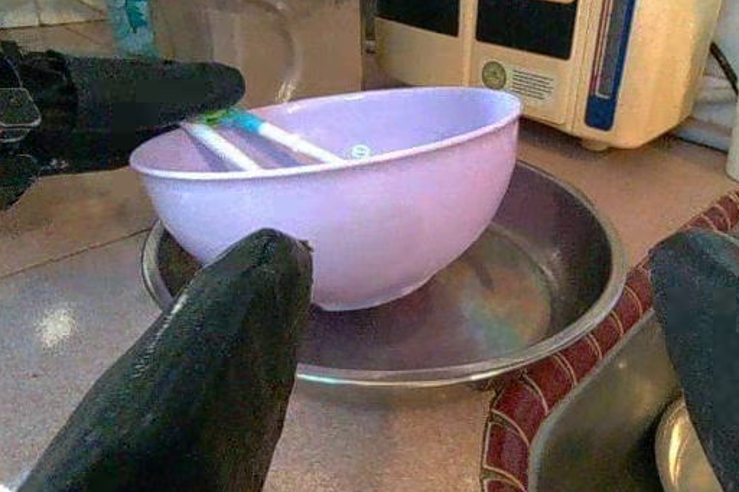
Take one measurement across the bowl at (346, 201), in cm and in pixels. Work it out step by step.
Real span ≈ 11.9 cm
Opposite edges: (164, 226), (509, 180)
Apparent span = √((509 - 164)² + (226 - 180)²) = 348 px
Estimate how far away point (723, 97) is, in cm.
43.7
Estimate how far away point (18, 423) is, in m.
0.176
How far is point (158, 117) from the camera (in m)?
0.215
